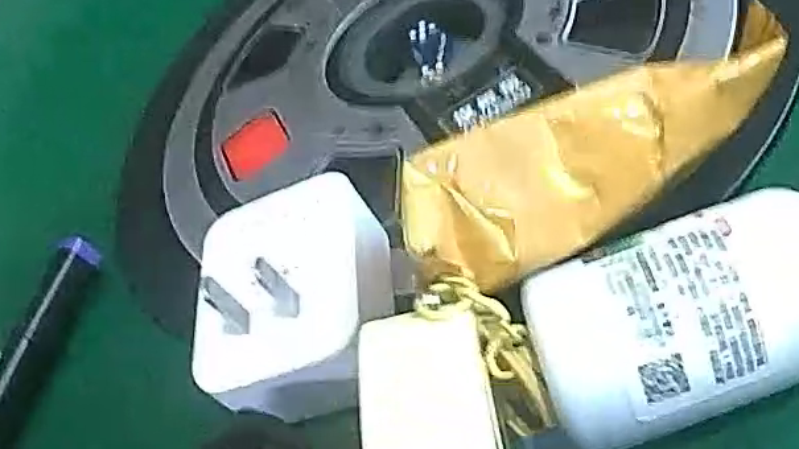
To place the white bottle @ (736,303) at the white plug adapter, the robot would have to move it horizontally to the left in the image.
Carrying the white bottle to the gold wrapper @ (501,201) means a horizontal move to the left in the frame.
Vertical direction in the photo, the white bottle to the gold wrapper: up.
